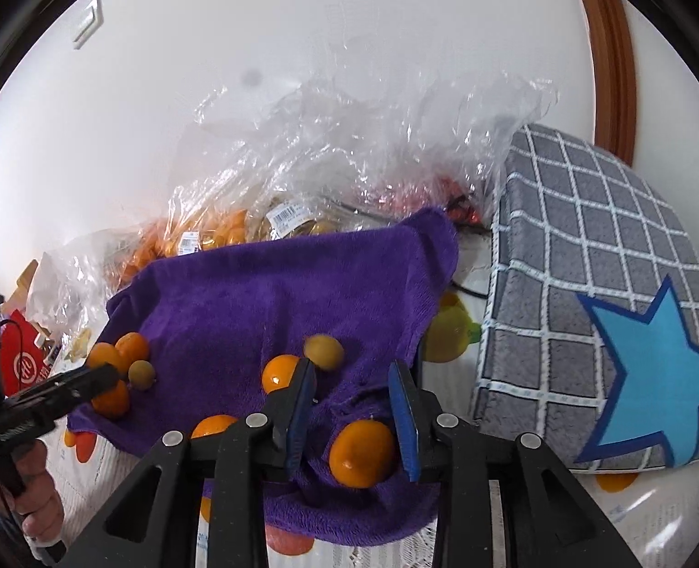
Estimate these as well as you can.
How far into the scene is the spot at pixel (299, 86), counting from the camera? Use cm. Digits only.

30

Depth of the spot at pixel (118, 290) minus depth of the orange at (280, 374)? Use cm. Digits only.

17

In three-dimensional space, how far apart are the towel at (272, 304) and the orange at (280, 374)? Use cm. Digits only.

9

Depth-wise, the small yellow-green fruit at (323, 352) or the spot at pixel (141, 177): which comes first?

small yellow-green fruit at (323, 352)

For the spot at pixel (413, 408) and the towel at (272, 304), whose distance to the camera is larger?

towel at (272, 304)

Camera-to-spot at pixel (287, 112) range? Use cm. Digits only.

30

